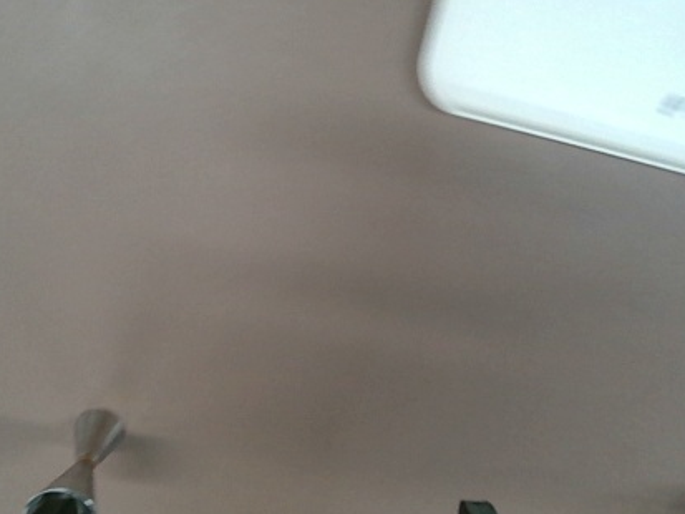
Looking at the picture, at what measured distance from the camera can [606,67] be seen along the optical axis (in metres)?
0.481

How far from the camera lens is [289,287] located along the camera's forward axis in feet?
1.634

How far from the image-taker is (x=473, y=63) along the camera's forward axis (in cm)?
46.7

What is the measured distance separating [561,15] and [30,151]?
0.384m

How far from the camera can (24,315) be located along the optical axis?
475mm

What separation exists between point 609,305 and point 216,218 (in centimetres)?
32.8

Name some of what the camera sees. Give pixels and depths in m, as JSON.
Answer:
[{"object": "small silver jigger", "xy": [90, 451], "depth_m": 0.498}, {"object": "cream tray", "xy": [602, 42], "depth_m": 0.476}]

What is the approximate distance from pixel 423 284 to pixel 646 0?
0.254 metres

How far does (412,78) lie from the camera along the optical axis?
1.536 feet

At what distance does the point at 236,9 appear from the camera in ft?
1.441

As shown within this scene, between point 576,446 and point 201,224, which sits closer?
point 201,224

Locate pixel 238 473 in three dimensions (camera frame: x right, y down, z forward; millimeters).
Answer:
(-90, 185, 536)

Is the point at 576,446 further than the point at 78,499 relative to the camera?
Yes

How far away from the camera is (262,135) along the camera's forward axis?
1.522ft

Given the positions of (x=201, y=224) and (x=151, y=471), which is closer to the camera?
(x=201, y=224)

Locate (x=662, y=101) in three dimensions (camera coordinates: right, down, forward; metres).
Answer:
(0.236, -0.114, 0.494)

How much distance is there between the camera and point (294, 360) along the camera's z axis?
1.688 feet

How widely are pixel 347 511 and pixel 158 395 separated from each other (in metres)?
0.199
